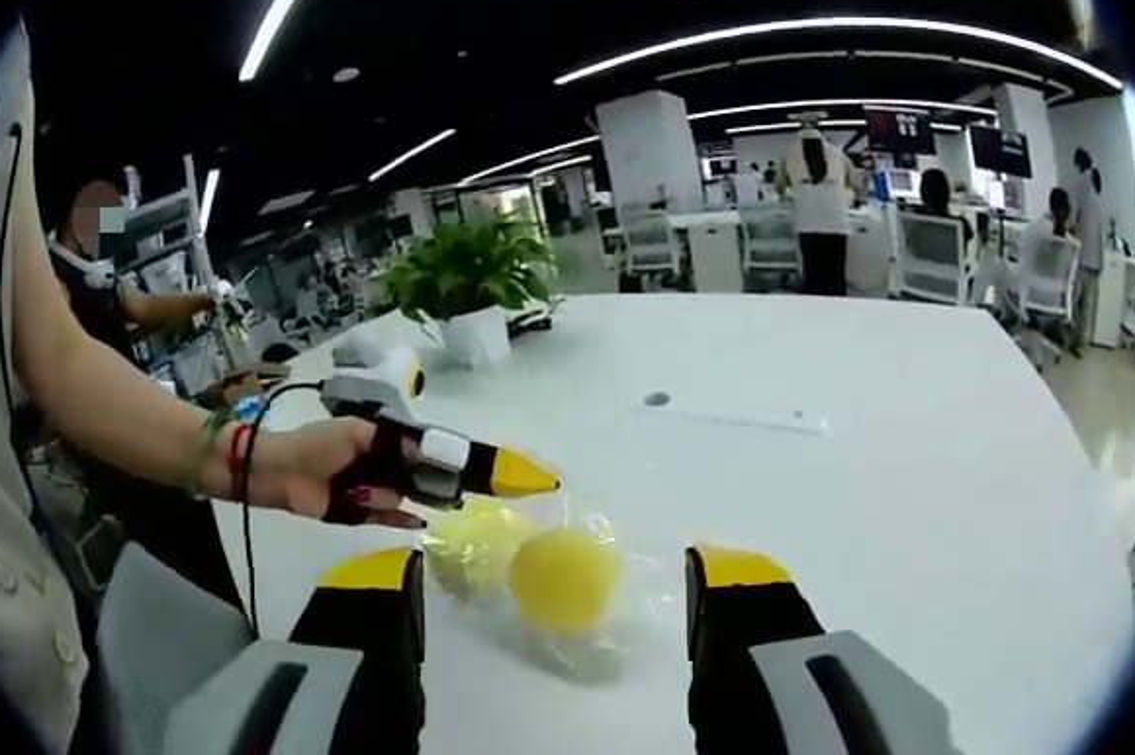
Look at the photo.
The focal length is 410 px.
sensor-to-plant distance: 802 mm.
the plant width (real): 175 mm.
